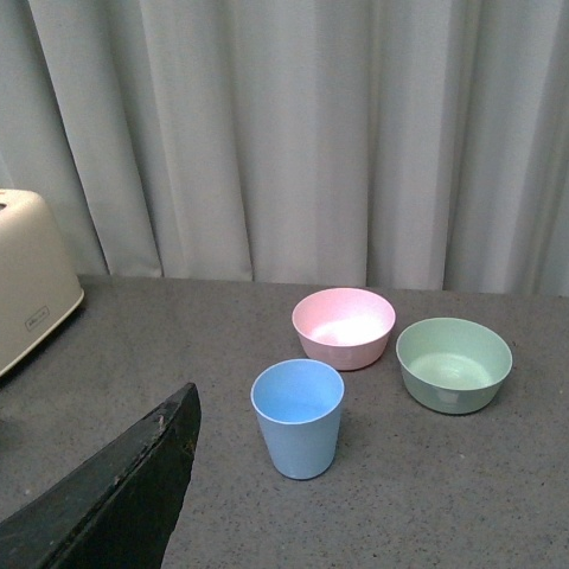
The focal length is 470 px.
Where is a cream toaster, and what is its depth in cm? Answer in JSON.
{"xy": [13, 298], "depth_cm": 52.5}
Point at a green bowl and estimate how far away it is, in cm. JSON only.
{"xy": [452, 362], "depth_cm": 53.7}
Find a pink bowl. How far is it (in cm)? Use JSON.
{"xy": [343, 326], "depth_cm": 60.0}
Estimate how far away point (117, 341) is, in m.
0.58
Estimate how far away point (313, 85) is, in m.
0.55
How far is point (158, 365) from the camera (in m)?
0.55
